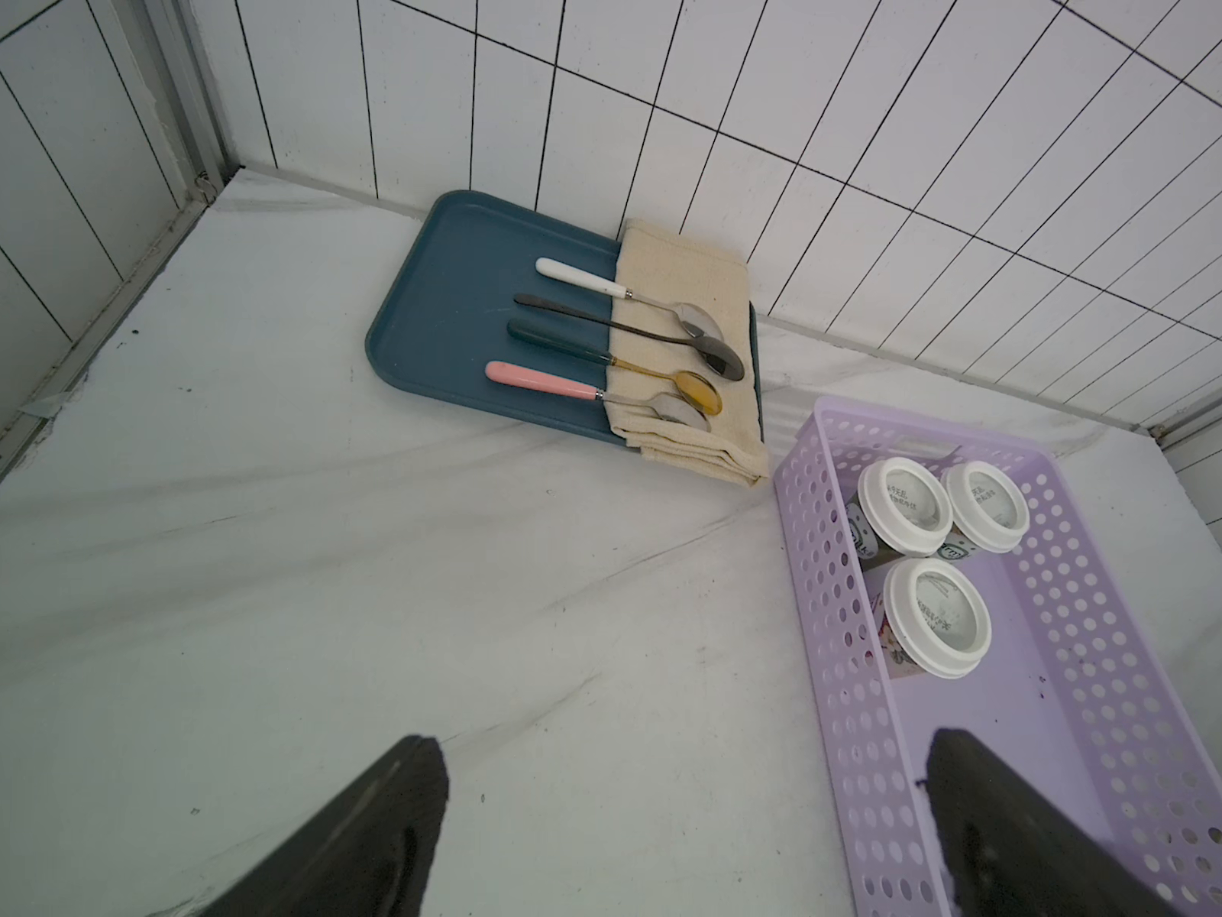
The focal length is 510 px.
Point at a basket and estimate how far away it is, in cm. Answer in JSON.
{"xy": [1065, 698], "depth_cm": 41.4}
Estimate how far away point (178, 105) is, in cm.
38.4
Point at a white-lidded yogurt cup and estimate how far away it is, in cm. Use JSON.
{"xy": [897, 510], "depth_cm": 35.1}
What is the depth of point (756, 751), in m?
0.321
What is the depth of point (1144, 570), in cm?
58.6
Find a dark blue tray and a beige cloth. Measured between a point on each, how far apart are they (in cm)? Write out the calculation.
Dark blue tray: at (439, 329), depth ~ 39.5 cm
Beige cloth: at (668, 265), depth ~ 49.5 cm
Gap across the image ~ 19.5 cm
Depth gap = 49.5 - 39.5 = 10.0 cm
Straight-line distance = sqrt(gap across the image**2 + depth gap**2) = sqrt(19.5**2 + 10.0**2) = 21.9 cm
